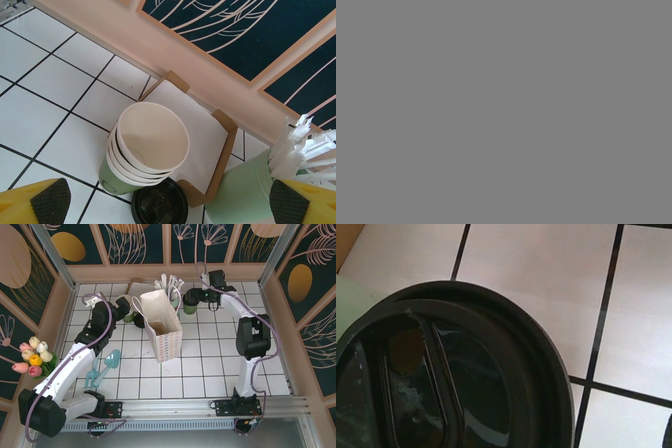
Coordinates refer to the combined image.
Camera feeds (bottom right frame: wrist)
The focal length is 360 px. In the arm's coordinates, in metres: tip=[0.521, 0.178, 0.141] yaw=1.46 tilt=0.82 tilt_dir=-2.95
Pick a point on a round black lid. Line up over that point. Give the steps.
Round black lid: pixel (443, 399)
Spot straight below the gripper: (496, 434)
Offset right in the picture ≈ -0.014 m
Offset up in the picture ≈ 0.009 m
Picture right, in the arm's axes = (cos(yaw), sin(yaw)) = (cos(1.46), sin(1.46)) = (0.111, 0.994)
Picture up, in the arm's axes = (-sin(yaw), cos(yaw)) = (-0.994, 0.111)
Move = offset right * picture right + offset up * picture up = -0.014 * (0.111, 0.994) + 0.009 * (-0.994, 0.111) = (-0.010, -0.013) m
Goal = tip + move = (0.521, 0.178) + (-0.010, -0.013) = (0.511, 0.165) m
Length of the move = sqrt((-0.010)^2 + (-0.013)^2) = 0.016 m
Lined up before moving (within 0.02 m)? 0.016 < 0.02, so yes
